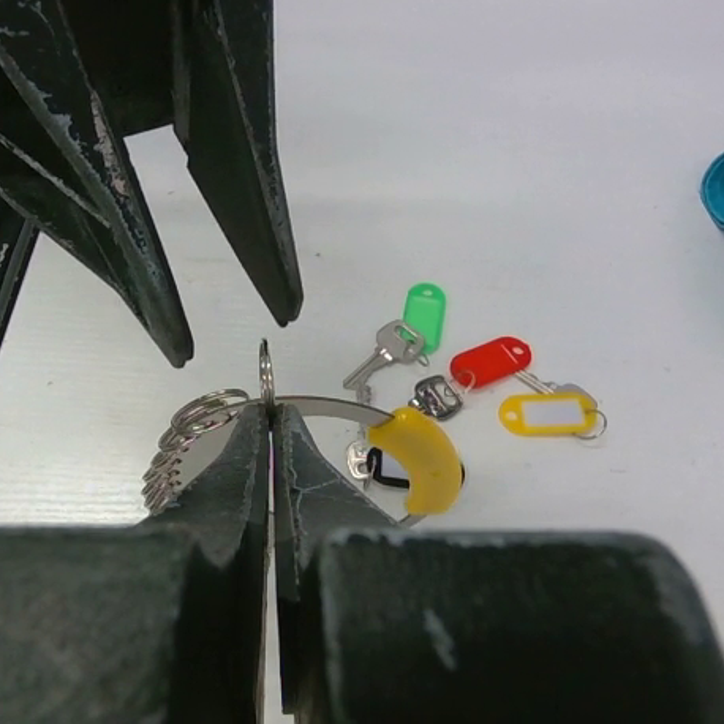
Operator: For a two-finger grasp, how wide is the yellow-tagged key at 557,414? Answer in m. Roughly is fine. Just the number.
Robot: 0.02
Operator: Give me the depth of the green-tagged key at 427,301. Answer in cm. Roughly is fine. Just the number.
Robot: 35
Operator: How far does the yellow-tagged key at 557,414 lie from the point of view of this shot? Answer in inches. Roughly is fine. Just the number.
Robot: 12
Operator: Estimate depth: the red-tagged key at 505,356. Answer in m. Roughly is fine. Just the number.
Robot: 0.33
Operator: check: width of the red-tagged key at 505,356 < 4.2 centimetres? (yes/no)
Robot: Yes
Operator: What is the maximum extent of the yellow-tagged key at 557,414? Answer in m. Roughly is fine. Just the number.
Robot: 0.05
